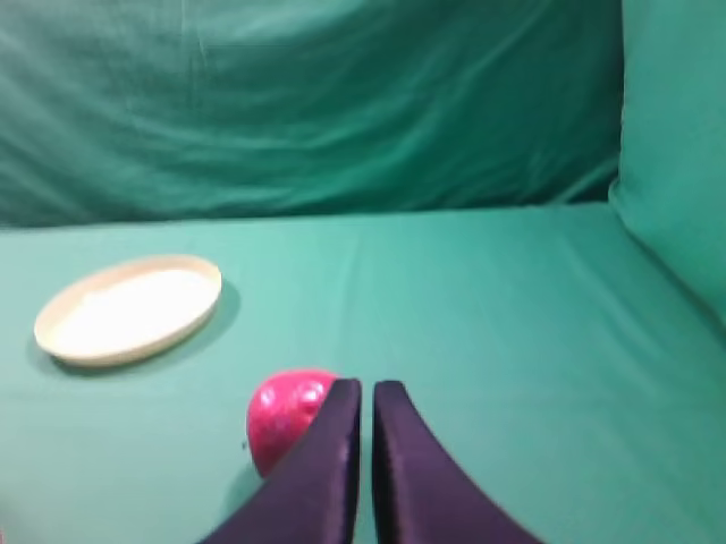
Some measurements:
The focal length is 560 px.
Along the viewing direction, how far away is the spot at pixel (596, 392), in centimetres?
43.8 centimetres.
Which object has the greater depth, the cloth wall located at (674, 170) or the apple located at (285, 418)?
The cloth wall.
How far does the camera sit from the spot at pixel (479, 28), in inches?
25.9 inches.
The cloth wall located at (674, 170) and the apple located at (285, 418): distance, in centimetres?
43.4 centimetres.
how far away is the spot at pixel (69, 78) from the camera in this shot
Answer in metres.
0.775 metres.
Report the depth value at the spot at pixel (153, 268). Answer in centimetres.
67.9 centimetres.
